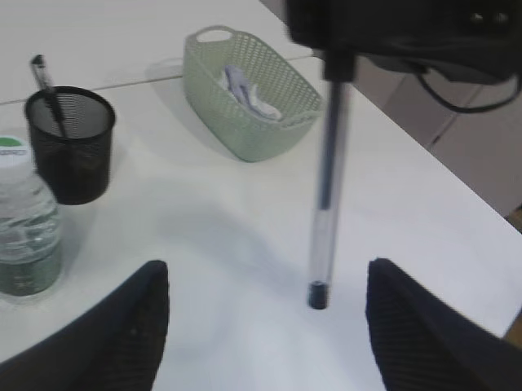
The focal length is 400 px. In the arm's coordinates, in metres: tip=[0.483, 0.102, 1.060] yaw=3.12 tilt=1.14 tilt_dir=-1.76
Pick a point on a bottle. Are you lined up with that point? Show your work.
Bottle: pixel (29, 215)
Going straight down, the gripper lands: below the picture
Gap right in the picture: about -0.118 m
Gap up in the picture: about 0.119 m
Picture right, in the arm's axes = (cos(yaw), sin(yaw)) = (cos(3.12), sin(3.12)) = (-1.000, 0.022)
Picture up, in the arm's axes = (-sin(yaw), cos(yaw)) = (-0.022, -1.000)
Move = gap right * picture right + gap up * picture up = -0.118 * (-1.000, 0.022) + 0.119 * (-0.022, -1.000) = (0.115, -0.122) m
Target = tip + move = (0.483, 0.102) + (0.115, -0.122) = (0.598, -0.020) m
Distance to move = sqrt(0.115^2 + (-0.122)^2) = 0.168 m
Lined up (within 0.02 m)? 0.168 >= 0.02, so no
